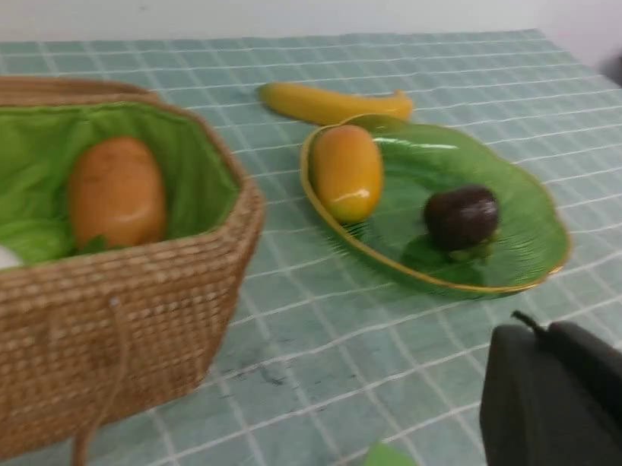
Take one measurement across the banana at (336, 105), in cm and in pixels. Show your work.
Real span ≈ 16.5 cm
Endpoints: (262, 100), (411, 111)
Apparent span = √((411 − 262)² + (111 − 100)²) = 149 px
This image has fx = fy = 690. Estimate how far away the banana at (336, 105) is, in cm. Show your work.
Depth = focal length × real span ÷ apparent span = 690 × 16.5 ÷ 149 = 76.4 cm
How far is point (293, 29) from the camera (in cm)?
94.0
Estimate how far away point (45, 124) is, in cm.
44.0
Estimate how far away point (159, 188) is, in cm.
44.7
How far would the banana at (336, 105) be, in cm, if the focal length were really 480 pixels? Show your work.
Depth = focal length × real span ÷ apparent span = 480 × 16.5 ÷ 149 = 53.2 cm
